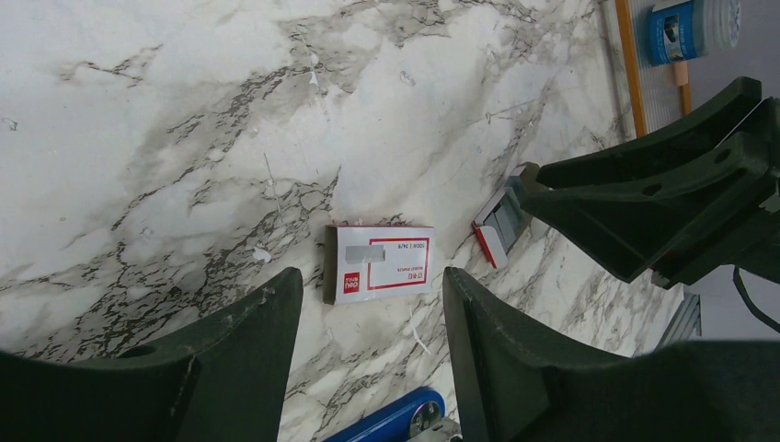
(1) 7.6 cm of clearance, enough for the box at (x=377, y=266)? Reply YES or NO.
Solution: YES
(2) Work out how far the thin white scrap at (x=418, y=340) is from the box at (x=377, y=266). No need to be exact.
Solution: My estimate is 7 cm.
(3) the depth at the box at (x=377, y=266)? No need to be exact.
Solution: I'd estimate 21 cm.
